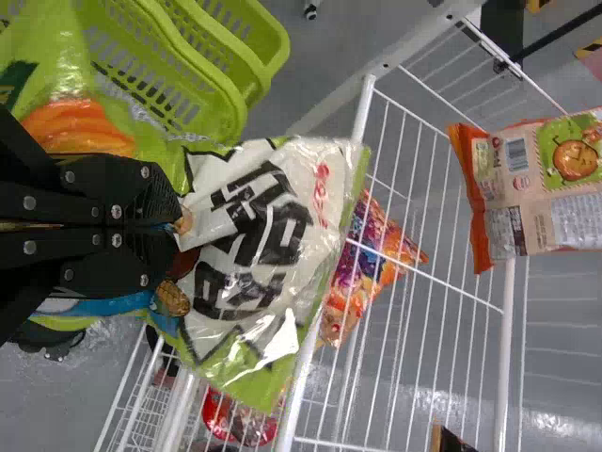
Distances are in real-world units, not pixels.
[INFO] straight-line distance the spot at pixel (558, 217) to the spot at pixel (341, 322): 0.283 metres
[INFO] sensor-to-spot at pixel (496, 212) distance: 0.376 metres
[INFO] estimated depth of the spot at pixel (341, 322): 0.503 metres
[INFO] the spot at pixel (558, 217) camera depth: 0.342 metres
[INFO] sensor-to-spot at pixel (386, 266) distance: 0.550 metres
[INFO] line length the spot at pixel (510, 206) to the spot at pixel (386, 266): 0.219 metres
